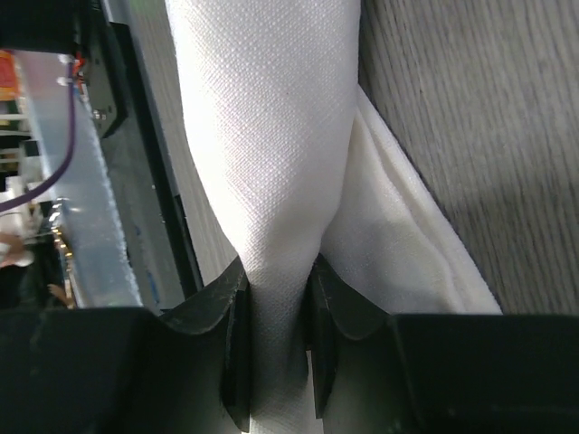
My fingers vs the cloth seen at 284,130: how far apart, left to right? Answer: Right 0.001 metres
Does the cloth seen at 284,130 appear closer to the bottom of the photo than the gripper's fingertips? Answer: No
